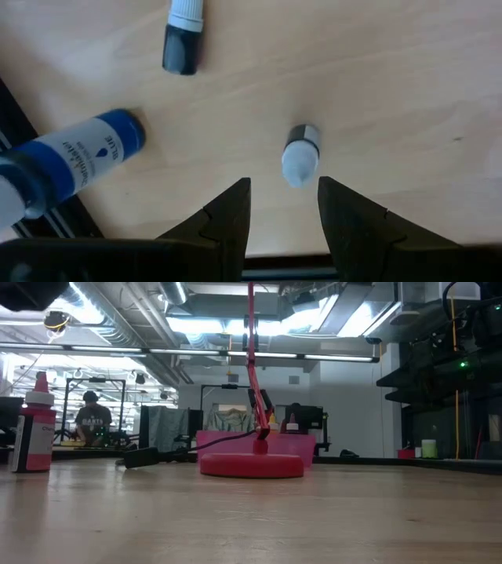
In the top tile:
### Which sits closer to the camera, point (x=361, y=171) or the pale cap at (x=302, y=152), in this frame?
The pale cap at (x=302, y=152), it seems.

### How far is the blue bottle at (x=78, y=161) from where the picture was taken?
Looks like 12.9cm.

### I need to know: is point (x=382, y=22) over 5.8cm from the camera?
Yes.

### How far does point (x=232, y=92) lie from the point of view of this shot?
About 15.1cm.

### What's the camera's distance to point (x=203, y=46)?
The camera is 14.4cm from point (x=203, y=46).

